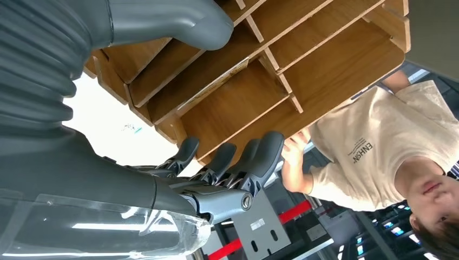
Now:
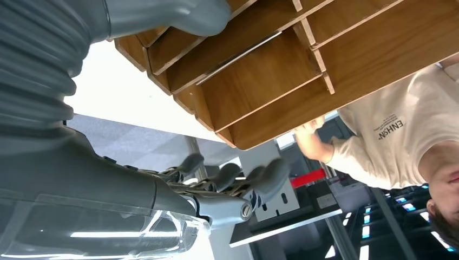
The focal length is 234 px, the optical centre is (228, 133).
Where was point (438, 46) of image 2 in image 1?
[379, 65]
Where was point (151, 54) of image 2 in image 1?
[132, 90]
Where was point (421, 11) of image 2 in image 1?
[360, 40]
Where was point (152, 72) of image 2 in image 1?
[133, 105]
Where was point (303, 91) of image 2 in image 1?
[276, 114]
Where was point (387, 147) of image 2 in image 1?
[363, 169]
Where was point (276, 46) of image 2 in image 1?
[246, 77]
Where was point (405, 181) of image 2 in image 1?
[386, 200]
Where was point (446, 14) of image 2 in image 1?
[379, 41]
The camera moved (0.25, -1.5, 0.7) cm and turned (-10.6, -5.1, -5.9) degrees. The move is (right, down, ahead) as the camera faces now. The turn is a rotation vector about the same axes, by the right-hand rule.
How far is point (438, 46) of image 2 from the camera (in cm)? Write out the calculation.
Same point in image 1: (379, 65)
Lens distortion: small
Corrected for the turn = (379, 65) rotated by (10.6, 5.1, 5.9) degrees = (433, 28)
Shift in y = 28 - 46 = -18 px
Pixels from centre = 28 - 133 = -105 px
Depth = (focal length · move down - pixels from centre · move ahead) / shift = (234 · (-1.5) - (-105) · 0.7) / (-18) = (-351 - (-73.5)) / (-18) = -277.5 / (-18) = 15.4 cm
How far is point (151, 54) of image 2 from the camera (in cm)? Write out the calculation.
Same point in image 1: (132, 90)
Lens distortion: small
Corrected for the turn = (132, 90) rotated by (10.6, 5.1, 5.9) degrees = (158, 36)
Shift in y = 36 - 54 = -18 px
Pixels from centre = 36 - 133 = -97 px
Depth = (focal length · move down - pixels from centre · move ahead) / shift = (234 · (-1.5) - (-97) · 0.7) / (-18) = (-351 - (-67.9)) / (-18) = -283.1 / (-18) = 15.7 cm
